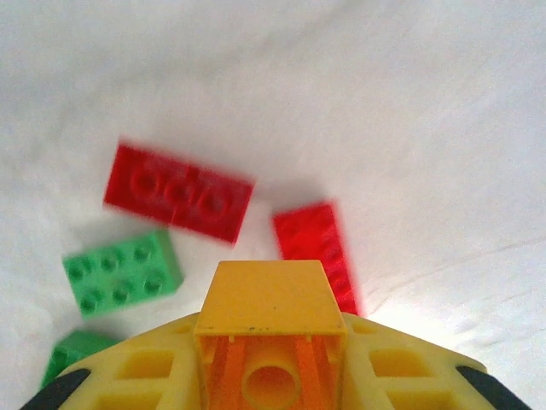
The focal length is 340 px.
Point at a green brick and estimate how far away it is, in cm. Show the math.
Location: (114, 277)
Endpoints: (72, 289), (174, 258)
Apparent size = sqrt((174 - 72)^2 + (289 - 258)^2) = 107 px
Real size ≈ 5.0 cm
Depth = focal length * real size / apparent size = 340 * 5.0 / 107 = 15.9 cm
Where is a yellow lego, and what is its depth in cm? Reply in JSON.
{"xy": [270, 343], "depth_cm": 7.6}
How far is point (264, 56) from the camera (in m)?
0.169
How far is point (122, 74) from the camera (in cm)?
17.0
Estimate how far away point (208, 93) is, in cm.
17.1
